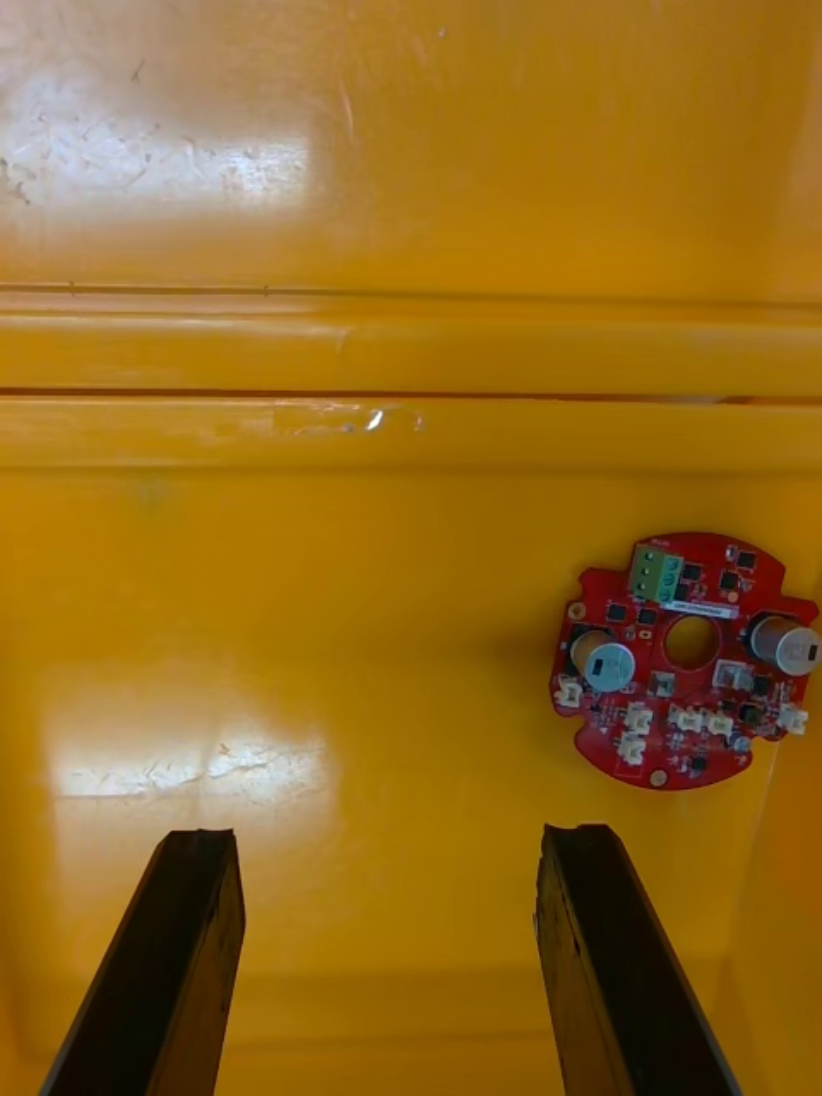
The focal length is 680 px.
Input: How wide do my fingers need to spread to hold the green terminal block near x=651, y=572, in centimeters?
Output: approx. 1.4 cm
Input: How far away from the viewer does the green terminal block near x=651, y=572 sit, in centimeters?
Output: approx. 21.6 cm
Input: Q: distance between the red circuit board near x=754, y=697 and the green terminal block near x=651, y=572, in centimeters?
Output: approx. 6.3 cm
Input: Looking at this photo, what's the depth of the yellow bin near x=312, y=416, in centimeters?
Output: approx. 14.1 cm
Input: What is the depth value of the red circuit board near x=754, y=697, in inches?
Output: approx. 9.1 in
